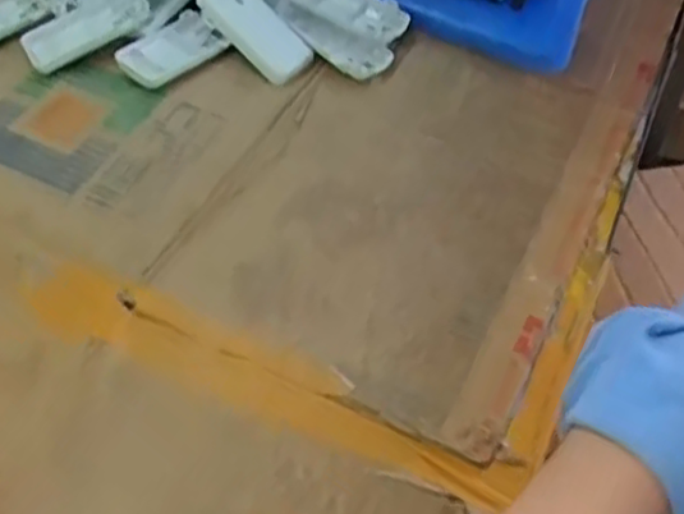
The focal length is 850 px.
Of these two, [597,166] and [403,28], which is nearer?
[597,166]

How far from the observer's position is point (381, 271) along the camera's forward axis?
51.0 cm

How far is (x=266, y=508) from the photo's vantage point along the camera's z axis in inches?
17.17

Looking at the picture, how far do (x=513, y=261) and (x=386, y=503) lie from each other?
0.570ft

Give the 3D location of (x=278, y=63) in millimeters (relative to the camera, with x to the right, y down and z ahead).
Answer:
(-47, -141, 622)

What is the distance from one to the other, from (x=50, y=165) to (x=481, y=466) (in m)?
0.334

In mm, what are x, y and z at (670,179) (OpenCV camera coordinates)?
(442, -104, 1133)

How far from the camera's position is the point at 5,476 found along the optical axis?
447mm

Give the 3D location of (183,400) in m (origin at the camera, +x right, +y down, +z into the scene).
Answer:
(-0.086, 0.078, 0.470)

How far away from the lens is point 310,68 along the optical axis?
62.7 centimetres

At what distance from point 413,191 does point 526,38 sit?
0.161 metres

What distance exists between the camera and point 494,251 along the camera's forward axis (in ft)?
1.742

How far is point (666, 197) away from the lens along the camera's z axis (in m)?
1.110

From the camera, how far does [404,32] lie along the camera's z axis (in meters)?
0.638

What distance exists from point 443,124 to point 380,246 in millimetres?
118

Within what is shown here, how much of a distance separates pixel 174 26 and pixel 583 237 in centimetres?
33.3

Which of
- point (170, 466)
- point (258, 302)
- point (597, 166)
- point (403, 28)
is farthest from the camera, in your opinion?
point (403, 28)

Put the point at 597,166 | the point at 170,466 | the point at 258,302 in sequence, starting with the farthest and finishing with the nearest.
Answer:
the point at 597,166 → the point at 258,302 → the point at 170,466

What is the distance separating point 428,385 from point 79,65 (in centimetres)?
34.9

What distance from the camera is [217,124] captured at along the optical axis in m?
0.589

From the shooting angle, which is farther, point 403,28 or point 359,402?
point 403,28

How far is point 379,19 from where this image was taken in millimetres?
637

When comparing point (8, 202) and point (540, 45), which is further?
point (540, 45)
